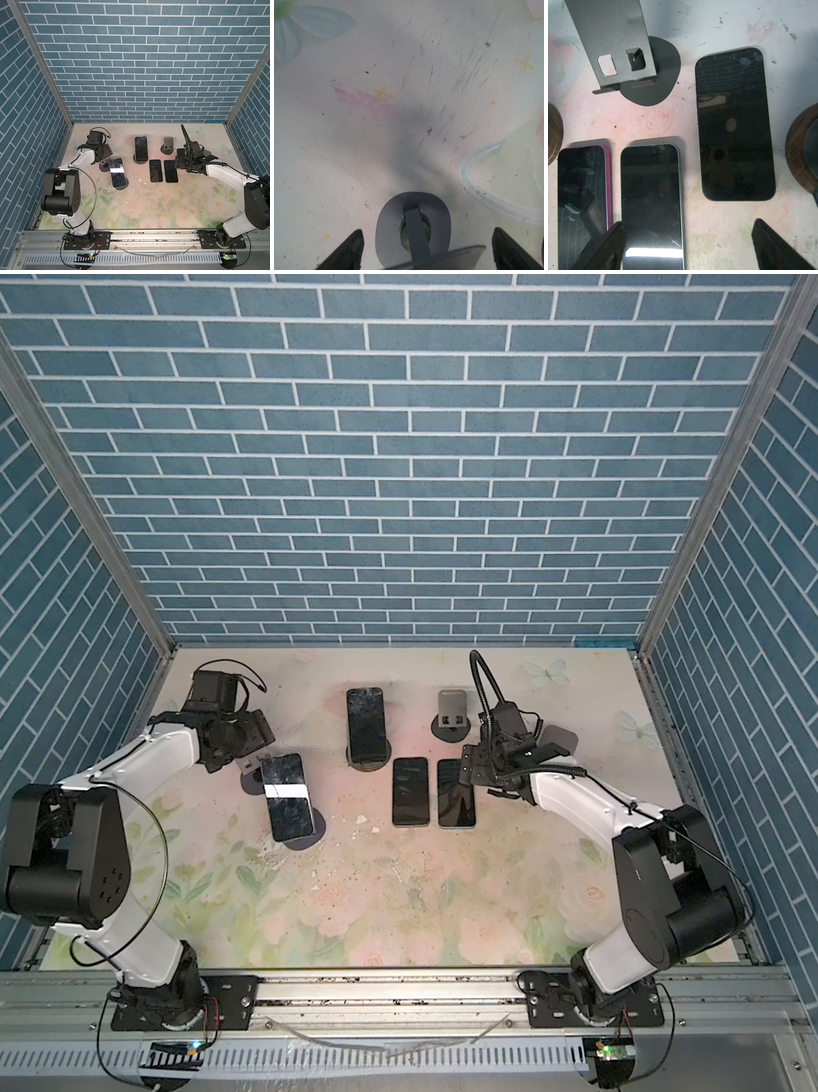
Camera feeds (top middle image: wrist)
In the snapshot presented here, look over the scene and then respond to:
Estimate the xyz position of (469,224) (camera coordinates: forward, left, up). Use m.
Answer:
(0.166, -0.073, -0.101)

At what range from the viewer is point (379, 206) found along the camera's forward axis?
6.45 inches

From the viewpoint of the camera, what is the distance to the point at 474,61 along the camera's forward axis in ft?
0.643

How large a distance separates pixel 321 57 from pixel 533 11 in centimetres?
29.0

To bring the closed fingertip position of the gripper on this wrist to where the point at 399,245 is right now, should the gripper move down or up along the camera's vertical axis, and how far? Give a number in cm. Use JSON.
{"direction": "down", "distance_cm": 5.4}

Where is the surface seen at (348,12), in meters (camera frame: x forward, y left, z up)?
(0.191, 0.065, 0.128)

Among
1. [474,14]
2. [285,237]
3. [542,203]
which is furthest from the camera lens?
[474,14]

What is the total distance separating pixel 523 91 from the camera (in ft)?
0.643

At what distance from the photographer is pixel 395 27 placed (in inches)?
7.61

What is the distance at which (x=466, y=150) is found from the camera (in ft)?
0.587

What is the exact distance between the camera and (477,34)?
20.1 centimetres

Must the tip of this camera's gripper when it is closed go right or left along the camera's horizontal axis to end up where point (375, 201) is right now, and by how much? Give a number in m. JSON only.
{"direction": "left", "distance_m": 0.046}

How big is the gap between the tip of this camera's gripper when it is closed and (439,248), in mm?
98

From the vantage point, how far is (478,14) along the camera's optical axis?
205mm

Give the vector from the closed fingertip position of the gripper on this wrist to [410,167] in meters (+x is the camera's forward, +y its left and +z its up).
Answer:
(0.083, 0.008, 0.023)

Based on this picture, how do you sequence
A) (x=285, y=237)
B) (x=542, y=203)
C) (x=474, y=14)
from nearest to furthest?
(x=285, y=237) < (x=542, y=203) < (x=474, y=14)

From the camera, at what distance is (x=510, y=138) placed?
18.5 centimetres

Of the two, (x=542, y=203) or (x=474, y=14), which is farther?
(x=474, y=14)

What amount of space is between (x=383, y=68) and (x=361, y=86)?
32mm

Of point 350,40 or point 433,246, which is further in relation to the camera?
point 350,40

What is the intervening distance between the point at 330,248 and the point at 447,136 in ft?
0.543

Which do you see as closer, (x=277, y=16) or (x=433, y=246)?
(x=433, y=246)

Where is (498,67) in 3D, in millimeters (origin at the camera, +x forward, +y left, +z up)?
(198, -121, 85)

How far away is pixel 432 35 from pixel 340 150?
167 mm

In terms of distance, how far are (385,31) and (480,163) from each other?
18.7 cm

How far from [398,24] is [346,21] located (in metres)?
0.057

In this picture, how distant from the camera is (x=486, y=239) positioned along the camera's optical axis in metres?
0.165
